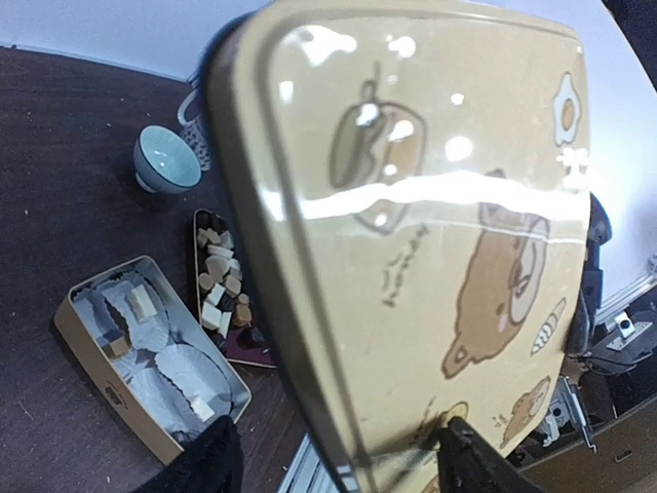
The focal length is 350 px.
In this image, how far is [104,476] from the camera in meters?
0.20

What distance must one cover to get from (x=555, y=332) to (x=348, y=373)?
0.327ft

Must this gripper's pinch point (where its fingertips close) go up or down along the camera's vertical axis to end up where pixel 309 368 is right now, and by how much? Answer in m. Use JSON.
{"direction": "up", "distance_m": 0.034}

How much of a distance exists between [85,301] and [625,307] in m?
1.02

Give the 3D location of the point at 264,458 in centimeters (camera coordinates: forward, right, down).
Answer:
(36.5, -8.9, 24.3)

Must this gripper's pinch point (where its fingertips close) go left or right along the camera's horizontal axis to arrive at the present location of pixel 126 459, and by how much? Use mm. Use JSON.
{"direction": "left", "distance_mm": 187}

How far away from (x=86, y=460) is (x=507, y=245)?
1.064 ft

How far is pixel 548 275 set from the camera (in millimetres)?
96

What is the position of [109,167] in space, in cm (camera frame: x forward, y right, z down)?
(38.8, -30.8, -12.1)

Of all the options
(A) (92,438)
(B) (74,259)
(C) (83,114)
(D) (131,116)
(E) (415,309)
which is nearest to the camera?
(E) (415,309)

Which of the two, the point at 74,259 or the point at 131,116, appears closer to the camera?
the point at 74,259

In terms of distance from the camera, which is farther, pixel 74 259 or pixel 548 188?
pixel 74 259

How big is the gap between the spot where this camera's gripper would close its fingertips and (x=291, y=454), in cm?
38.0

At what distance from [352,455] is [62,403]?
0.931 ft

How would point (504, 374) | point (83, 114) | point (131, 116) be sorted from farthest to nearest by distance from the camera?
point (131, 116), point (83, 114), point (504, 374)

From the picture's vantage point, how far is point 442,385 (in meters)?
0.08

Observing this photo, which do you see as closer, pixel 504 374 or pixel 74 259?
pixel 504 374

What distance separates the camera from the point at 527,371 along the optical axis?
11.0 cm

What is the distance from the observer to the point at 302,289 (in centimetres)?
5.0

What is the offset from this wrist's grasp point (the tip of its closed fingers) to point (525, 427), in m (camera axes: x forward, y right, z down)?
(0.041, 0.087, 0.027)

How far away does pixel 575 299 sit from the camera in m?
0.12

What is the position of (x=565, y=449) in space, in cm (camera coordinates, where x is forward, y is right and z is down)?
(223.5, 196.8, 165.9)

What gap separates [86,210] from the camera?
0.33 meters

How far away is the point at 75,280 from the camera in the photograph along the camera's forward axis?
27.9 centimetres

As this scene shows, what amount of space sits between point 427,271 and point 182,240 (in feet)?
1.50

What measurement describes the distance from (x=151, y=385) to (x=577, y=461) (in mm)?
3255

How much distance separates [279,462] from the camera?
380mm
